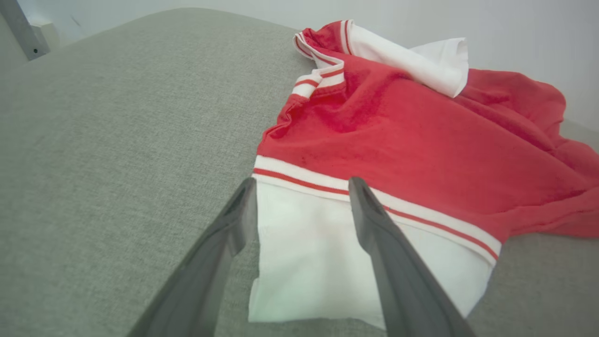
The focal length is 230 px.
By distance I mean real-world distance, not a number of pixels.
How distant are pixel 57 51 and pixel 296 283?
0.336 meters

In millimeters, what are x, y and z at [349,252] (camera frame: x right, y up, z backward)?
(29, -42, -129)

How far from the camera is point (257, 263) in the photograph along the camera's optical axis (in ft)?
0.416

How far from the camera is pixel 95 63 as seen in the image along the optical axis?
210 millimetres

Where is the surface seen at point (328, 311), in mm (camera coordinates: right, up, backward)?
(15, -69, -117)

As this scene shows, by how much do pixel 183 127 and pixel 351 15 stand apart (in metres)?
0.515

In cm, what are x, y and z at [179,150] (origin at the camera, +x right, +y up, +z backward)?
(-8.5, 2.0, -16.0)

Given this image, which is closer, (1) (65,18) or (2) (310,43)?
(2) (310,43)

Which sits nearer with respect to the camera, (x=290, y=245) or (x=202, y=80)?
(x=290, y=245)

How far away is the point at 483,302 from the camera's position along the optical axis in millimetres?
134

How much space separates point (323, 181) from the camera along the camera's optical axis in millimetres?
154

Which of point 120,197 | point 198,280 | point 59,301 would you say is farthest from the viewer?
point 120,197

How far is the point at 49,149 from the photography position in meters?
0.142

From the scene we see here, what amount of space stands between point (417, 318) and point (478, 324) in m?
0.117

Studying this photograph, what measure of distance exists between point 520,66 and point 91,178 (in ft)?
2.618

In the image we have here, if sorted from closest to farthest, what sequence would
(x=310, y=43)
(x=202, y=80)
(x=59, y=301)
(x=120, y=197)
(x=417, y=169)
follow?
(x=59, y=301), (x=120, y=197), (x=417, y=169), (x=202, y=80), (x=310, y=43)

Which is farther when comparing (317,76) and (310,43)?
(310,43)

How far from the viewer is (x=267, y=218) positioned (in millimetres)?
137

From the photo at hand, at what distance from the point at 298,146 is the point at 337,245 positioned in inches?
2.74

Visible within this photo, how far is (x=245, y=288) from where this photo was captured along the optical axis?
12.1 cm

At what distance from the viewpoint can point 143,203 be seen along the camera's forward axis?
0.439 feet

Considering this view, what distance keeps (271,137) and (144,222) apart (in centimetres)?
9.3

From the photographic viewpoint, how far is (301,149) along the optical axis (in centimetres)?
15.5
